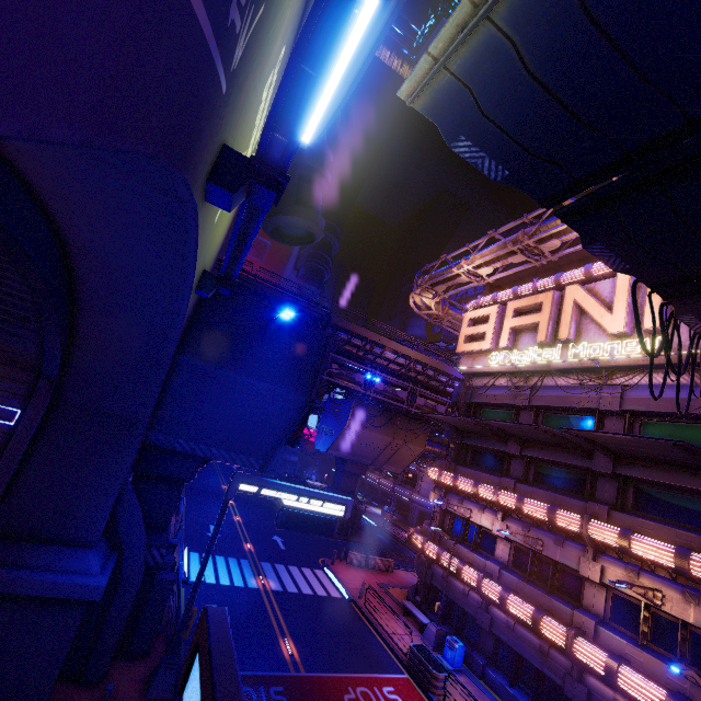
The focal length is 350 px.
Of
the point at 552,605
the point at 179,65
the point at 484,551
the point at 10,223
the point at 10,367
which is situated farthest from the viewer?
the point at 484,551

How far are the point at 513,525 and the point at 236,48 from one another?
907 inches

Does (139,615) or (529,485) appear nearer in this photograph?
(139,615)

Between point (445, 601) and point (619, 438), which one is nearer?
point (619, 438)

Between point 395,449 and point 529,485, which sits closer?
point 529,485

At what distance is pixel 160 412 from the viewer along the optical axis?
42.6 ft

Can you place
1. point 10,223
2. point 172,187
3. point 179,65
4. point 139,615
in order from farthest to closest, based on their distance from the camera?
point 139,615
point 10,223
point 172,187
point 179,65

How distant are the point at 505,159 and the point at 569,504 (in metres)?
17.5

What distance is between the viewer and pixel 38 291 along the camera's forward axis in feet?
24.7

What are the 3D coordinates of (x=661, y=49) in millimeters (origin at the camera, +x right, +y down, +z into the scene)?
(4084, -3954, 4609)

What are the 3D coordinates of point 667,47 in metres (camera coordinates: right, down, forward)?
(4.13, -3.95, 4.57)

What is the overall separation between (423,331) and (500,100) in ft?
225

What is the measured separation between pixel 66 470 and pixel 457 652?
20344 mm

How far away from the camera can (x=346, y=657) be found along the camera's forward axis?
666 inches

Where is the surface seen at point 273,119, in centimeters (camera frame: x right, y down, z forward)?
(-83, -249, 379)

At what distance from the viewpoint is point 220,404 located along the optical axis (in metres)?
13.1

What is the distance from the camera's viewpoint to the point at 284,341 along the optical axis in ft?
43.1

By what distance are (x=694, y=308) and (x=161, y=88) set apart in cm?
1282

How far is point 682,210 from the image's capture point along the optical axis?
6809 mm

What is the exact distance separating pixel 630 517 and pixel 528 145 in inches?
652

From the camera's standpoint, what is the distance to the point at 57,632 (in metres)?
9.57

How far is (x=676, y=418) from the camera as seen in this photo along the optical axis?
15.4 metres

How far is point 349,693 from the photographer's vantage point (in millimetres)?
14617
